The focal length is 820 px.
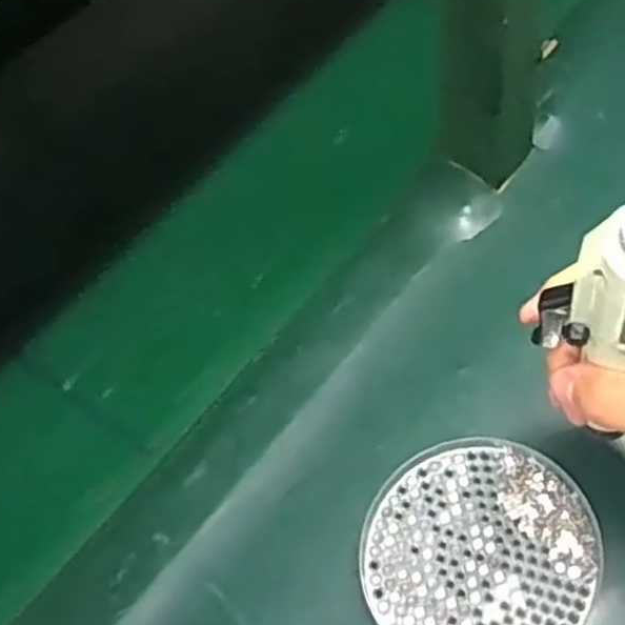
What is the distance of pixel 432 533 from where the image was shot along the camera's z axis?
0.395m

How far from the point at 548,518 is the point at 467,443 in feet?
0.184

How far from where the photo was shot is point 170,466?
0.444 meters

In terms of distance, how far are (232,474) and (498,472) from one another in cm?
13.8

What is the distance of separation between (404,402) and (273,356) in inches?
3.02

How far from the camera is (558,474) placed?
391 millimetres

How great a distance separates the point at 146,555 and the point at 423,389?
0.536 feet

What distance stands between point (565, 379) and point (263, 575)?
19.2 cm

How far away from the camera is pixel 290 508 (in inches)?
16.72

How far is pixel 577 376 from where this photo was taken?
0.981ft

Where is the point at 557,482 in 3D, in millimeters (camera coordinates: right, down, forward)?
(123, 85, 394)

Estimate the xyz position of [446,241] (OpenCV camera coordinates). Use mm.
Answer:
(83, -43, 494)

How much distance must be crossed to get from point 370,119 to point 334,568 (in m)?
0.298

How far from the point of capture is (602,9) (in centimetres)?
57.4

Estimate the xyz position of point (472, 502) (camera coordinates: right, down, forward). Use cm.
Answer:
(8.1, 9.5, 40.0)

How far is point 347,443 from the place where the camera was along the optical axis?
436 mm

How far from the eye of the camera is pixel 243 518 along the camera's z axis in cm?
42.5

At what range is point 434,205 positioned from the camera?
505 millimetres
